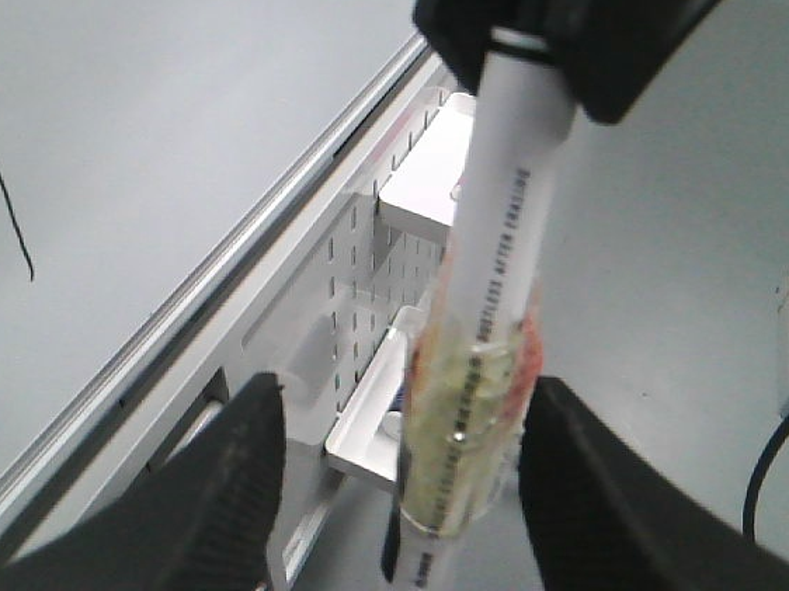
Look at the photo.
planar end effector move to the pen at pixel (508,226):
Right: 2 centimetres and up: 3 centimetres.
the stroke at pixel (13,218) lateral offset from jaws:
Left: 13 centimetres.
the stroke at pixel (13,218) ahead of fingertips along the gripper's pointing direction:
12 centimetres.
